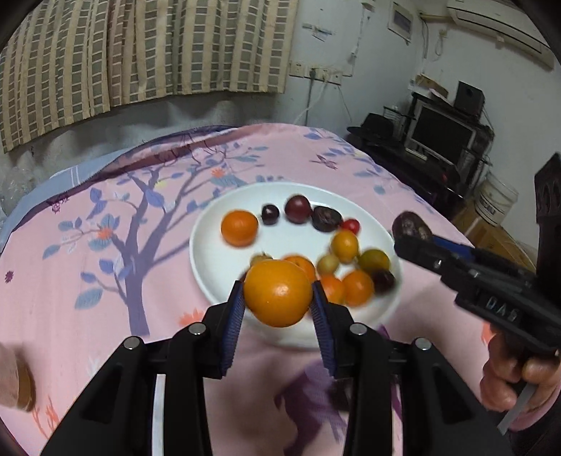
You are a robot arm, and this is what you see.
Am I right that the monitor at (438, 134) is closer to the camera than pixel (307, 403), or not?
no
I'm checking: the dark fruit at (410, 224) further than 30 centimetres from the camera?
no
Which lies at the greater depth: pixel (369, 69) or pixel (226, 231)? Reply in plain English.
Pixel (369, 69) is farther.
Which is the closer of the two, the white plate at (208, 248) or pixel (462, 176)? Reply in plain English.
The white plate at (208, 248) is the nearer one.
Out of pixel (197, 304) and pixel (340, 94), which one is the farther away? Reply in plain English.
Pixel (340, 94), it's more distant.
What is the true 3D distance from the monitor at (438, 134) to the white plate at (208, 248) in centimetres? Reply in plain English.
My estimate is 151 centimetres.
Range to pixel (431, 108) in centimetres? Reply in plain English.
It's about 105 centimetres away.
